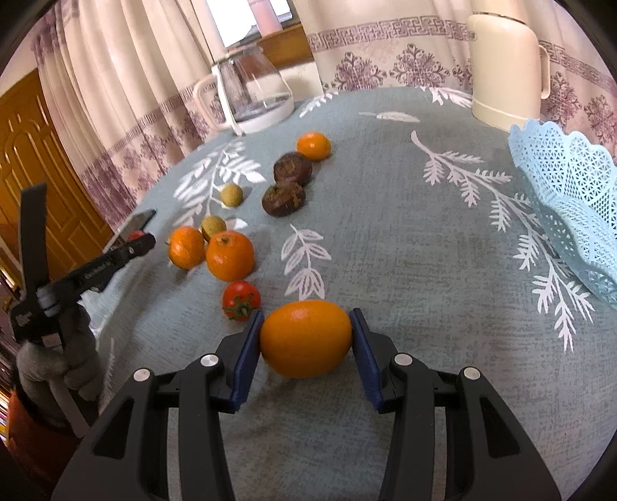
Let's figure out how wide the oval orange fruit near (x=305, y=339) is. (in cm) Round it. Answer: 4
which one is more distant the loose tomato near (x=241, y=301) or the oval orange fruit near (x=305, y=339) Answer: loose tomato
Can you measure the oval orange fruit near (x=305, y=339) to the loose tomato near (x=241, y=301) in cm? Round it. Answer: 6
